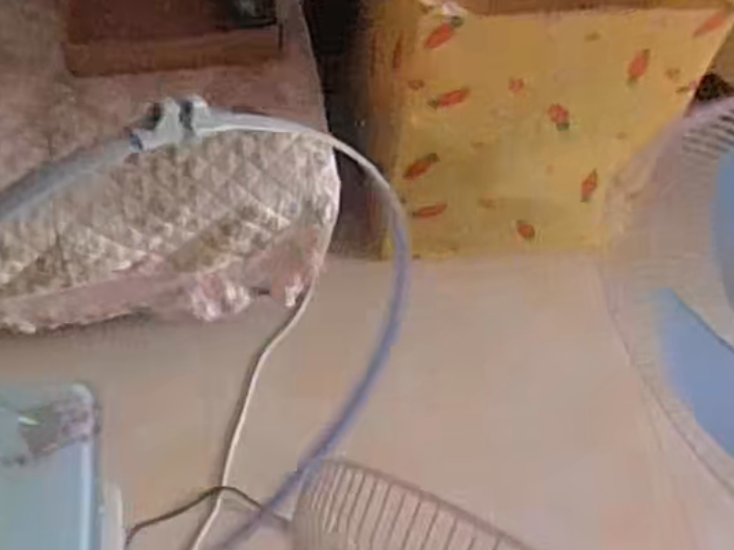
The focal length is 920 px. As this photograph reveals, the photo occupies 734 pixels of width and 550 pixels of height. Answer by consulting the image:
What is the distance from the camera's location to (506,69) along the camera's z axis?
4.695ft

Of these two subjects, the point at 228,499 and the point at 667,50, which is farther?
the point at 228,499

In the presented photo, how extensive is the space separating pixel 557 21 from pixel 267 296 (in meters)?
0.696

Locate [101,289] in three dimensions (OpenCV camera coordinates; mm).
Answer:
(-448, 24, 1543)

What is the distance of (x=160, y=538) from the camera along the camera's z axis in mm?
1470

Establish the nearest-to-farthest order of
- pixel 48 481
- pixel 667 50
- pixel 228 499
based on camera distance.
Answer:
pixel 48 481
pixel 667 50
pixel 228 499

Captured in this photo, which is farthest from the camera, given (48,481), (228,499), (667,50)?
(228,499)

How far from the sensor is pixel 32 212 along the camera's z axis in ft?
4.666

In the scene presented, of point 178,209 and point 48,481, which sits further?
point 178,209

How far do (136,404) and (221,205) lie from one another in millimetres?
400

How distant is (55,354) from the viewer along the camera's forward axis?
1.611 metres

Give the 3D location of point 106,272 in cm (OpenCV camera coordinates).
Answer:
(-43.0, -0.4, 151.2)

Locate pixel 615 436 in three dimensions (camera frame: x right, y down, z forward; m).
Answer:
(0.456, 0.296, 1.680)

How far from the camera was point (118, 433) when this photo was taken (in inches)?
62.37

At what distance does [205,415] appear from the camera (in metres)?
1.598

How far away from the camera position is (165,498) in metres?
1.558

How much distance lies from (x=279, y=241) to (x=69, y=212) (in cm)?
34.8

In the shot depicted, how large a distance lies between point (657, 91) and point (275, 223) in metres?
0.659

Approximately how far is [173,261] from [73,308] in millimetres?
190

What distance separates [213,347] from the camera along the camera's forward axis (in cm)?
163.6

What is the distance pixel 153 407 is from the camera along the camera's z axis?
5.278 ft

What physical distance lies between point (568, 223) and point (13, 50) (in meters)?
1.029

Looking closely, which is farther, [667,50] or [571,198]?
[571,198]
